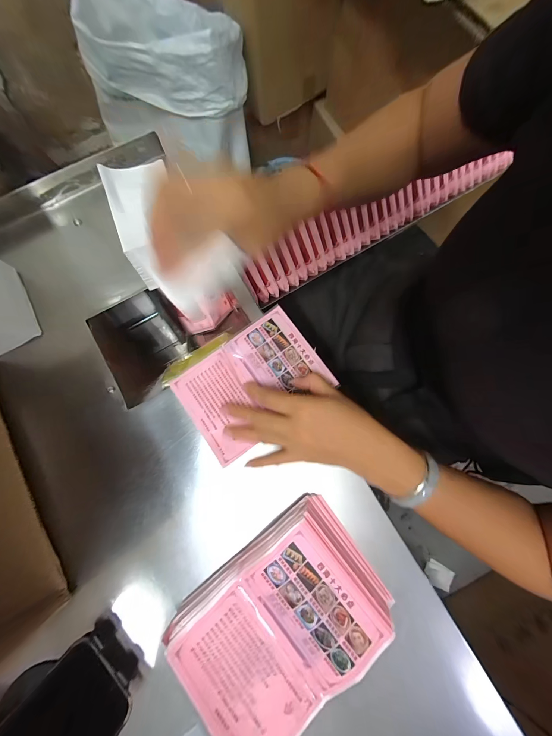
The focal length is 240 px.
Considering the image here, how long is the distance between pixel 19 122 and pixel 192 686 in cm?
171.2

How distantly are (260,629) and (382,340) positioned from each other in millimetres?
361

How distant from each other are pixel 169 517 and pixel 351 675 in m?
0.212

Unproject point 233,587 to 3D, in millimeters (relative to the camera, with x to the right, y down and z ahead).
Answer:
(-40, 208, 232)

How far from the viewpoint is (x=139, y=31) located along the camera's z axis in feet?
2.064

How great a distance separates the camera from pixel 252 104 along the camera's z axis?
2.468 ft

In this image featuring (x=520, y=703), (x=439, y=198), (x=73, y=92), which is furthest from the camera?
(x=73, y=92)

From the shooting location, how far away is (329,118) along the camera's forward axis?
0.815 m

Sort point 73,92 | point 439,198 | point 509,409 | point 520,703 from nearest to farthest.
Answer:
point 509,409
point 439,198
point 520,703
point 73,92

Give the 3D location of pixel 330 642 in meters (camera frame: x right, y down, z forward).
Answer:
(0.047, 0.239, 0.213)

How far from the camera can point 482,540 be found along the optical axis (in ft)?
0.739

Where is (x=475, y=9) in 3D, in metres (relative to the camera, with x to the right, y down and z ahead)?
(0.297, -0.533, 0.364)

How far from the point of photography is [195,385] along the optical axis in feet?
0.946

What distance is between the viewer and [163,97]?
540 millimetres

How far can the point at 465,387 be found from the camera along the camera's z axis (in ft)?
0.968

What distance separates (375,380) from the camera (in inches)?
14.23

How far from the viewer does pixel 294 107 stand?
76.7 cm

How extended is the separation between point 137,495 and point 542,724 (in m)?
0.955

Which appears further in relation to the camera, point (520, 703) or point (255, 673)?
point (520, 703)

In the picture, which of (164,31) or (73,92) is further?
(73,92)

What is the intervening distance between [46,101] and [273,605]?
1738mm

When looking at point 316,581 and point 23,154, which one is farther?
point 23,154

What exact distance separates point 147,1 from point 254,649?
4.065ft
